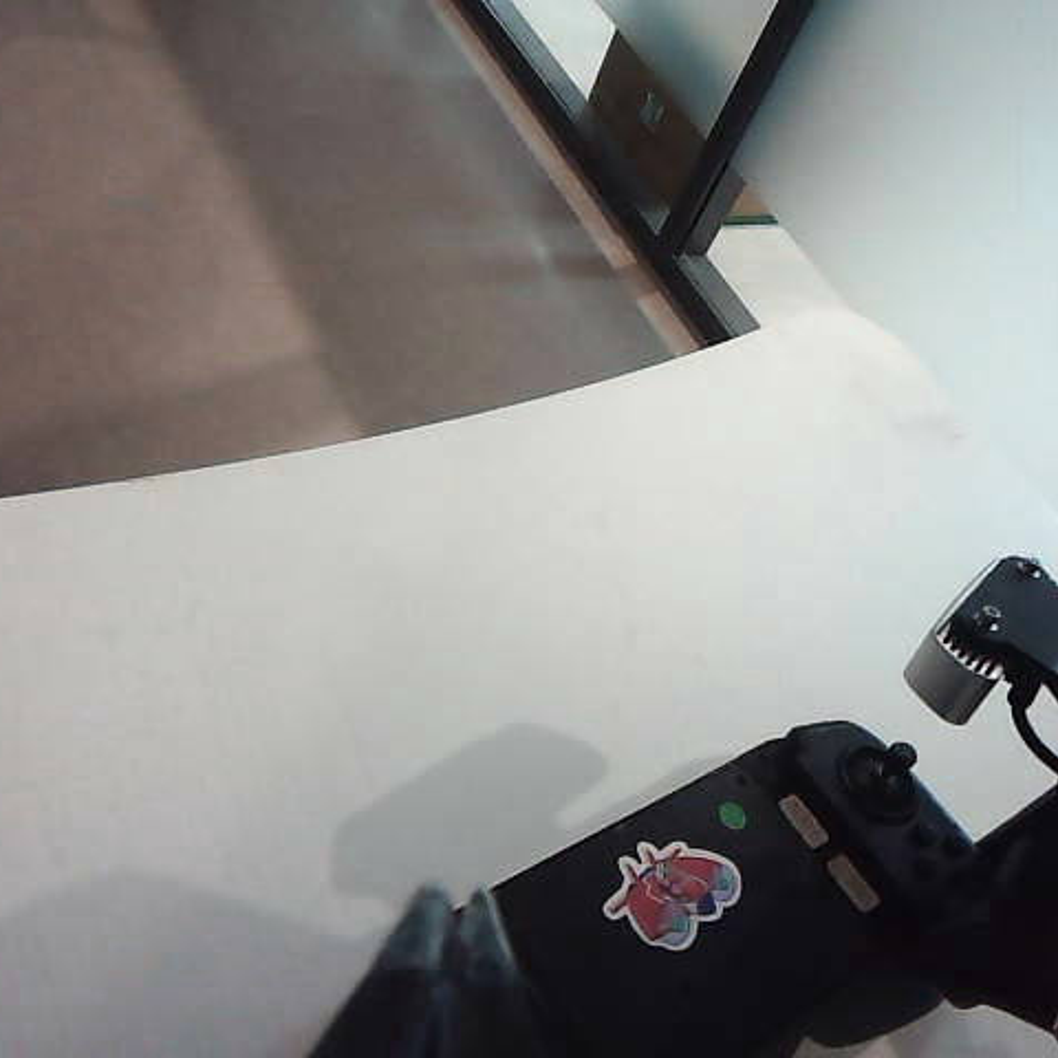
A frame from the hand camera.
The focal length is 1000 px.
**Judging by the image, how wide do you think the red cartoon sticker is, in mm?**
35 millimetres

